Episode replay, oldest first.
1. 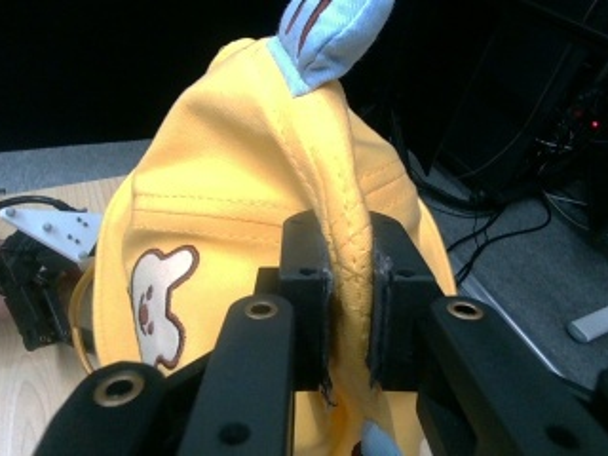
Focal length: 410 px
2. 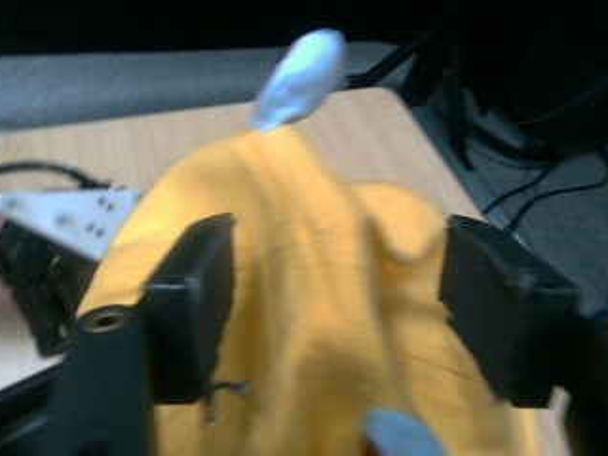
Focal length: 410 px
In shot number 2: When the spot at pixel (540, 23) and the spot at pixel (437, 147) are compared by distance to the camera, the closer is the spot at pixel (540, 23).
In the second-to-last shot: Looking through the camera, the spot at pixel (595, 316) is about 1.3 meters away.
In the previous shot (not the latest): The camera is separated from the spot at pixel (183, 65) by 1.4 meters.
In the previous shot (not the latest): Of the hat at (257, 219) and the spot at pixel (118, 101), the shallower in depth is the hat at (257, 219).
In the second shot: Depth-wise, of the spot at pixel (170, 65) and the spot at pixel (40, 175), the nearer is the spot at pixel (40, 175).
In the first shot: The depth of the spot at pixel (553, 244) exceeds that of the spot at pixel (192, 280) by 1.5 meters.
